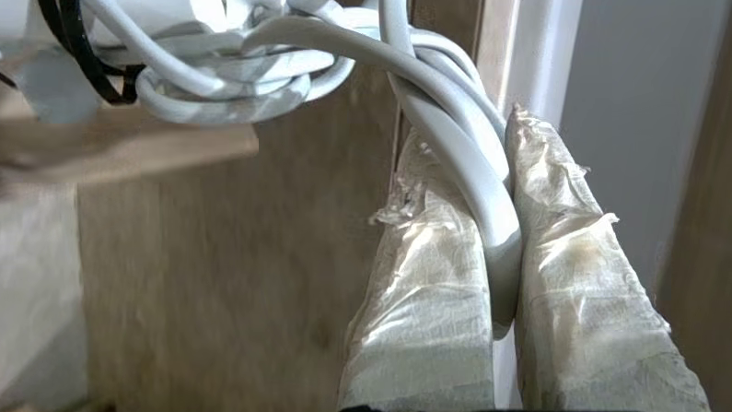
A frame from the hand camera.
### Figure out the depth difference between the surface at column 23, row 391 and the closer surface at column 354, row 206
0.379 m.

### I'm wondering how far the surface at column 354, row 206 is from the surface at column 264, row 403.
0.284 m.

### How far from the camera would you say the surface at column 186, row 353 is?
0.768 m.

### Camera distance of the surface at column 575, row 108?
0.524 m.

### what is distance of the surface at column 264, row 403 to the camera
0.681 m.

### Has the surface at column 139, row 158 got more than 0.2 m of space between it and the camera? Yes or no?
Yes.

### Estimate how far from the lens the surface at column 191, row 212 is.
0.693 m.

